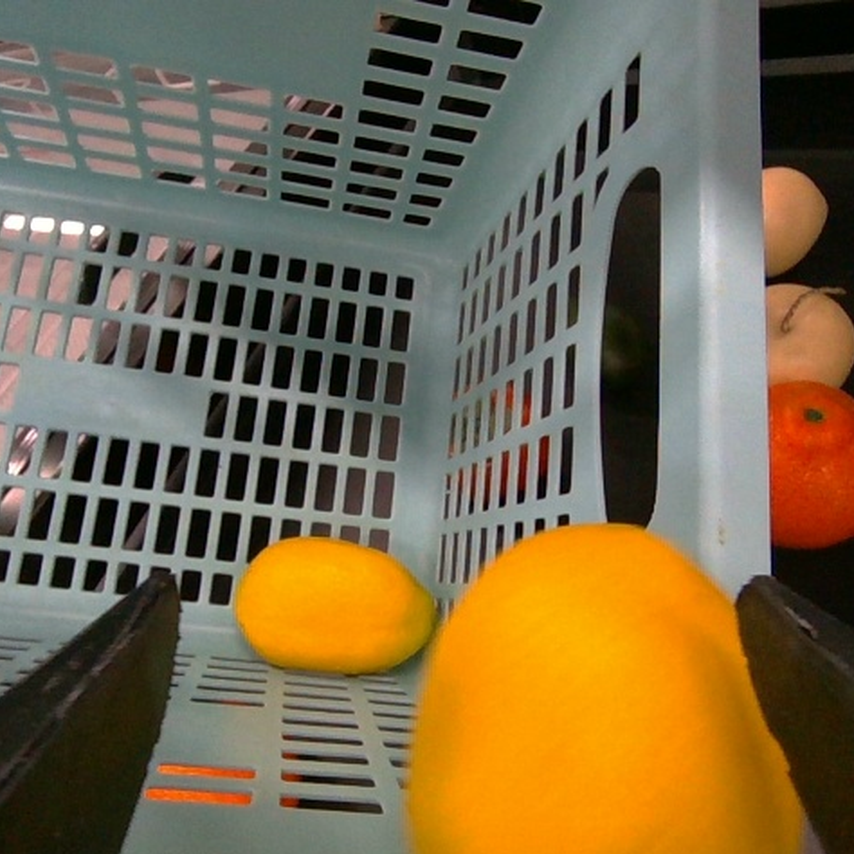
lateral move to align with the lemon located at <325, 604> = 0.036 m left
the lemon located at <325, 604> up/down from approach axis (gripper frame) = 0.129 m down
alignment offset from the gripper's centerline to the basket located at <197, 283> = 0.102 m left, 0.036 m down
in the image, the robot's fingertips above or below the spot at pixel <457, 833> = above
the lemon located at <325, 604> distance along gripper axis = 0.139 m
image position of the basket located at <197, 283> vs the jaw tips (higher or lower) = higher
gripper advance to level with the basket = 0.256 m
